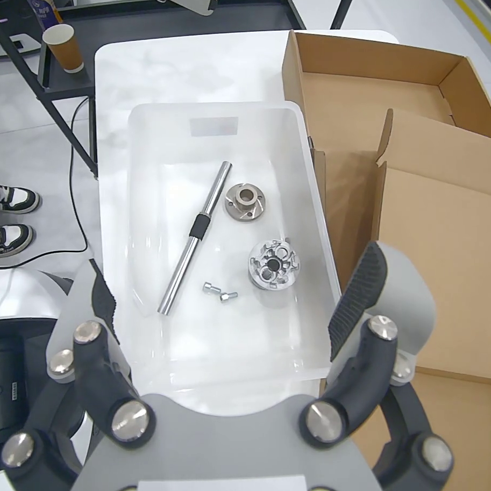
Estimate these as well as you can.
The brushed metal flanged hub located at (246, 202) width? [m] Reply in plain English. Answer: About 0.055 m across.
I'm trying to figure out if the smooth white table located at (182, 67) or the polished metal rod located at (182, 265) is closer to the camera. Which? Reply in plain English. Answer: the polished metal rod
